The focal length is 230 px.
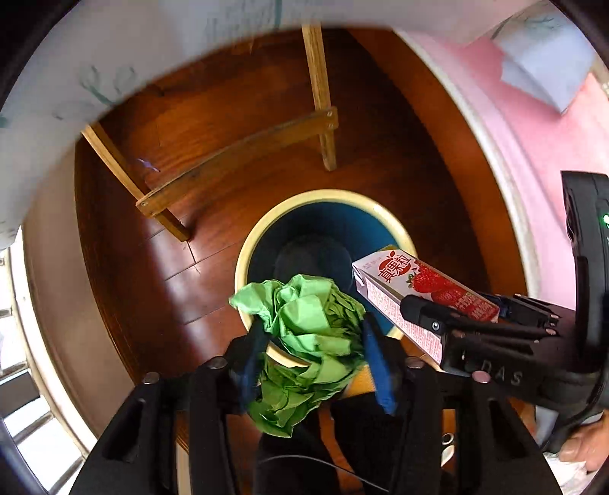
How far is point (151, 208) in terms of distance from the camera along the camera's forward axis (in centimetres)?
33.2

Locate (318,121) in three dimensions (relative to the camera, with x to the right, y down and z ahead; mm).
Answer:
(9, -233, 350)

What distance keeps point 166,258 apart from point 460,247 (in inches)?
29.38

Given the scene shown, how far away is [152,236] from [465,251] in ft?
2.663

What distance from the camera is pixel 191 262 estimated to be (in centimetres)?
47.1

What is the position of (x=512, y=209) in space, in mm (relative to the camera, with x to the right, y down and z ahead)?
(317, -80, 267)

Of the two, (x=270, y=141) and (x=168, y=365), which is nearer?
(x=270, y=141)

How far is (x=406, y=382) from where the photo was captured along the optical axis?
0.221 ft

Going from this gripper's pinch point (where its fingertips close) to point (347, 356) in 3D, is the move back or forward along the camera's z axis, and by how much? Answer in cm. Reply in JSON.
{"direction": "back", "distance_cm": 2.7}

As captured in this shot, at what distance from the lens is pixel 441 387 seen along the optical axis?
0.064m

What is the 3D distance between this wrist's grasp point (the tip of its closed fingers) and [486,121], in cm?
36.0

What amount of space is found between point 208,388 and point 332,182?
1.641 feet

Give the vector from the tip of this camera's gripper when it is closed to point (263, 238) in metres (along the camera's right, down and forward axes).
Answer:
(-0.058, -0.060, 0.142)

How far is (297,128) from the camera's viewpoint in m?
0.345

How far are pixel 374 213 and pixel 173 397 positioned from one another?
27.7cm

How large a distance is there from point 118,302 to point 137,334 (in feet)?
0.310

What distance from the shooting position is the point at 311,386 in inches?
4.06

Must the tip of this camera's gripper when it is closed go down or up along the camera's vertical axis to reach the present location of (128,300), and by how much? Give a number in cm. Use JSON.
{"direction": "down", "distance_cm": 6.7}

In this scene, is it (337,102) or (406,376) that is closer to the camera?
(406,376)

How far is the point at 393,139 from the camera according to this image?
52.6cm

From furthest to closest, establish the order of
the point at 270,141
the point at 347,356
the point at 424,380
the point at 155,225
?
the point at 155,225 > the point at 270,141 > the point at 347,356 > the point at 424,380

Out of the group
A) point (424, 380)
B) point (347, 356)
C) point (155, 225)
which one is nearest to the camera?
point (424, 380)

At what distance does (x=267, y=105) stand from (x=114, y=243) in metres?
0.535

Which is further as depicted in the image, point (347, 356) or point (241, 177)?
point (241, 177)

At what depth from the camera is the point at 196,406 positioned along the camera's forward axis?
0.169 feet

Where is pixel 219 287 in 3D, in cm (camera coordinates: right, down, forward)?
(-20.3, 6.1, 47.9)

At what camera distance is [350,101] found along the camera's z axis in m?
0.516
